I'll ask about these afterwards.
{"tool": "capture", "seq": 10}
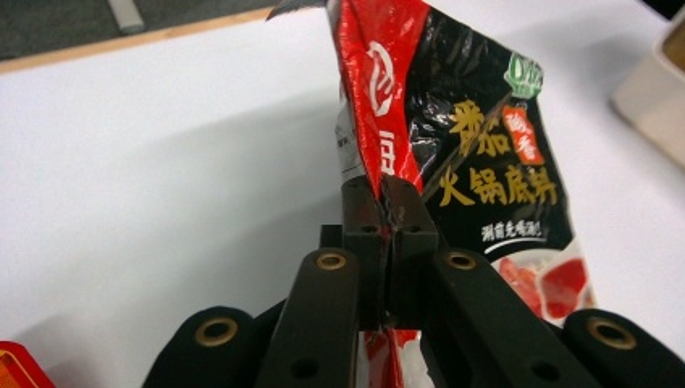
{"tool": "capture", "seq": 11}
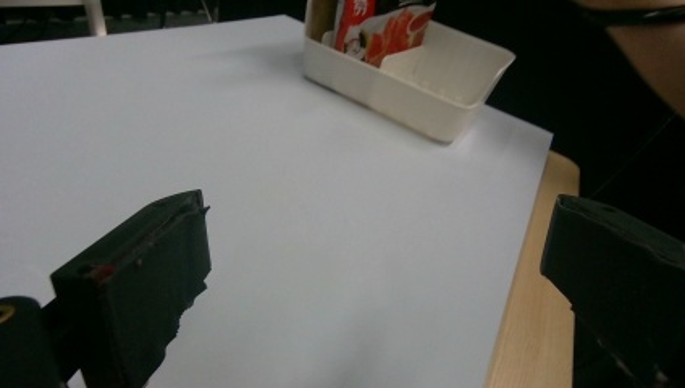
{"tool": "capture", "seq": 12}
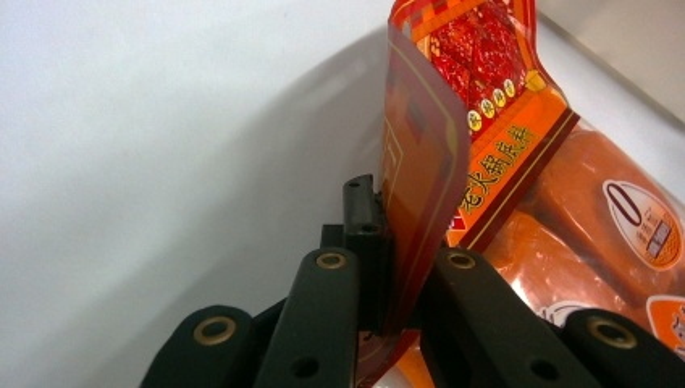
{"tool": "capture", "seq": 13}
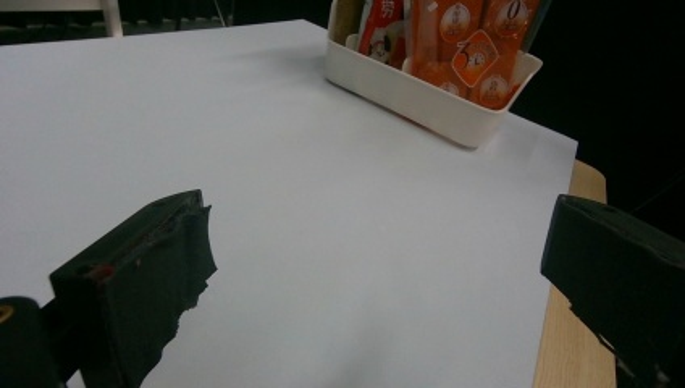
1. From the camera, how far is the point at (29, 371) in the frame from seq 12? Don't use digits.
eight centimetres
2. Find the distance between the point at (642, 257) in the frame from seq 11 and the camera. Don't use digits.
six centimetres
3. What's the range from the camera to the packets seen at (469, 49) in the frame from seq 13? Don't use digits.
thirty-six centimetres
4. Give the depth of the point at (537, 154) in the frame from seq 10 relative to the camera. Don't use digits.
sixteen centimetres
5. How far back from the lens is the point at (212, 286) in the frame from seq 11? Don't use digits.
twenty centimetres
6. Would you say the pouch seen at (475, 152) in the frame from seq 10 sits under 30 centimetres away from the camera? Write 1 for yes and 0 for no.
1
